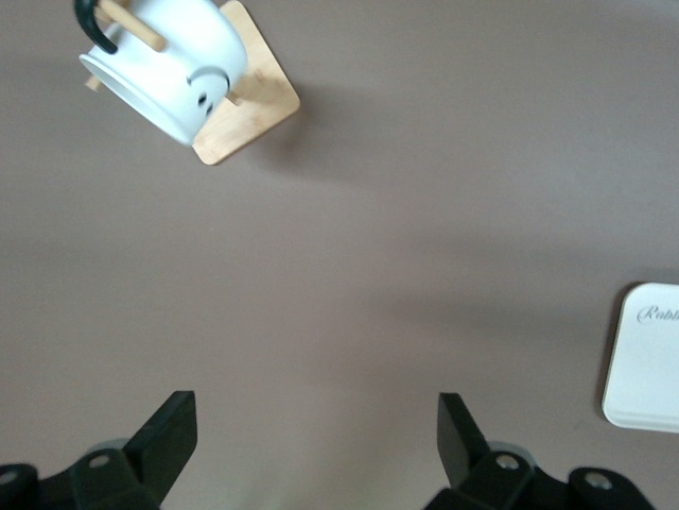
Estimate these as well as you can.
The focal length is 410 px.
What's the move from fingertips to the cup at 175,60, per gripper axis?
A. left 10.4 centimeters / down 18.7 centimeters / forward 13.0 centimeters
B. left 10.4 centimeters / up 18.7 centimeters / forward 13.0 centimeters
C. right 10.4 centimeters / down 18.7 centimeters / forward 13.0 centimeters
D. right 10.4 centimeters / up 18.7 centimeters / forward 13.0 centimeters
B
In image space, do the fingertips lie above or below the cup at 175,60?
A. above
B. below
B
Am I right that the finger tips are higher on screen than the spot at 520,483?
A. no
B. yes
B
